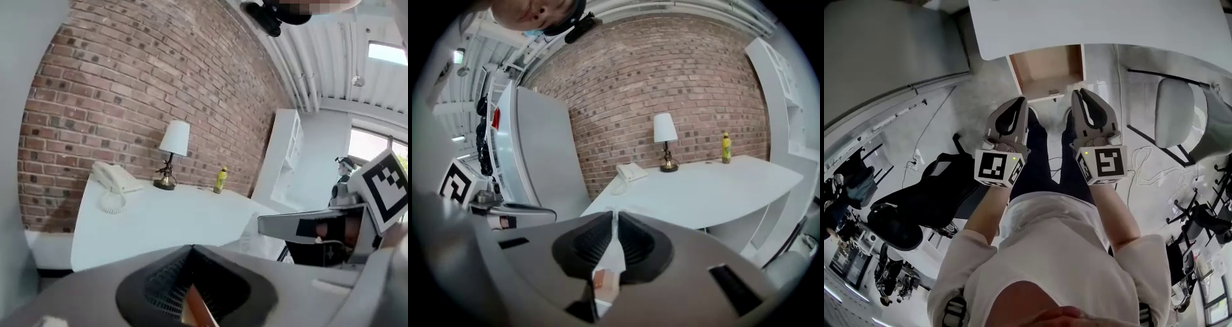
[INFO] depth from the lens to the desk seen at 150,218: 37.6 cm
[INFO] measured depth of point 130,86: 62.3 cm
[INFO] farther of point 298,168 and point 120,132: Point 298,168
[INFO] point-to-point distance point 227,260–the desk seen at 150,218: 37.1 cm
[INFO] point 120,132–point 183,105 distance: 44.1 cm
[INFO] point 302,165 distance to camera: 249.5 cm
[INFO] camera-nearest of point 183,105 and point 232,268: Point 232,268
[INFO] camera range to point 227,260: 7.4 cm
